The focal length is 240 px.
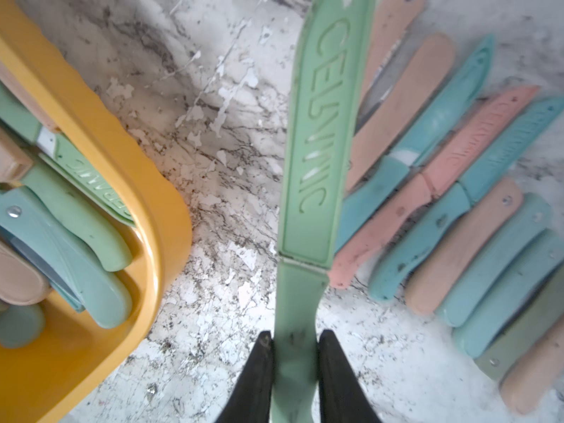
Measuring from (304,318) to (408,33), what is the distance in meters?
0.162

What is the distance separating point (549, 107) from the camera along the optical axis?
0.140 m

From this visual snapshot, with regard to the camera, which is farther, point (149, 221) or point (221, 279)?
point (221, 279)

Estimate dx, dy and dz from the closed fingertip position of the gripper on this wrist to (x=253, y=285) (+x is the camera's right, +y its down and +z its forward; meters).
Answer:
(-0.023, -0.002, 0.070)

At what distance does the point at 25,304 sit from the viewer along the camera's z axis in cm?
15.3

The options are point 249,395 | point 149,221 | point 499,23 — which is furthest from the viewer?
point 499,23

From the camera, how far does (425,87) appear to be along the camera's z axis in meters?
0.135

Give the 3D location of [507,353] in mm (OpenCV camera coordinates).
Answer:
(157, 92, 160)

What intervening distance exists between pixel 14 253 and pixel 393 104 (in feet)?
0.802

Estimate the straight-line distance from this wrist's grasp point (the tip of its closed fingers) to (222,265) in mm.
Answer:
83

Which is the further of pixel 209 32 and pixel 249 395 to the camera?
pixel 209 32

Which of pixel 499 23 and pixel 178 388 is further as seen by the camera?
pixel 178 388

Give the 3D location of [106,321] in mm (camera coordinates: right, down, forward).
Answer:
(-108, 64, 151)

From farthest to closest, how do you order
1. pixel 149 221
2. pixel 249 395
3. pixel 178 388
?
pixel 178 388
pixel 149 221
pixel 249 395

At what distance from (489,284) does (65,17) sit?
1.005 feet

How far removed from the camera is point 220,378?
17.5cm

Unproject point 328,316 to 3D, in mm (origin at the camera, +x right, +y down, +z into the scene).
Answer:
(33, 69, 167)

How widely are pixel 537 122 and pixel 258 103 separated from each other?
173 millimetres

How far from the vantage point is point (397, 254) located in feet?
0.494

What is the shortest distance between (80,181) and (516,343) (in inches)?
11.94

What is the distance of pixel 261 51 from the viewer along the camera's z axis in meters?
0.144

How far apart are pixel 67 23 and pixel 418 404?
33.5cm

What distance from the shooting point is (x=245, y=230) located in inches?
6.30

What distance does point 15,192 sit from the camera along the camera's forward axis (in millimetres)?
145

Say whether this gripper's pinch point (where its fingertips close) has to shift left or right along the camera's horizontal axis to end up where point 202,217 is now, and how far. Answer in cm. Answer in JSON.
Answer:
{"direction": "left", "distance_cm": 5.7}

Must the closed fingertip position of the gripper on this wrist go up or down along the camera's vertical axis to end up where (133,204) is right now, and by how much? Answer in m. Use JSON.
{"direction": "up", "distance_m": 0.052}

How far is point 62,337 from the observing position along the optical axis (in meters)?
0.165
